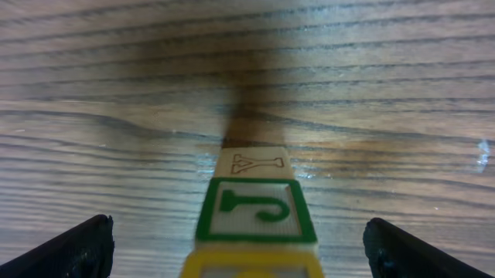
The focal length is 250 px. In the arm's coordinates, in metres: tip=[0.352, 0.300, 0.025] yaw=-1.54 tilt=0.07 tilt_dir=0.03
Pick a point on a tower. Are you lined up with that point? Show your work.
Tower: at (259, 210)
Going straight down, the gripper lands at: (245, 189)
Error right in the picture: about 0.004 m
Error up in the picture: about 0.023 m (as if seen from straight overhead; perspective puts the point's pixel below the landing spot)
Picture right, in the arm's axes = (cos(yaw), sin(yaw)) = (cos(-1.54), sin(-1.54)) = (0.031, -1.000)
Picture up, in the arm's axes = (-sin(yaw), cos(yaw)) = (1.000, 0.031)
Move = error right * picture right + error up * picture up = 0.004 * (0.031, -1.000) + 0.023 * (1.000, 0.031) = (0.023, -0.003) m
Target = tip + move = (0.352, 0.300) + (0.023, -0.003) = (0.375, 0.297) m
Distance to move = sqrt(0.023^2 + (-0.003)^2) = 0.023 m
Lined up (within 0.02 m)? 0.023 >= 0.02, so no
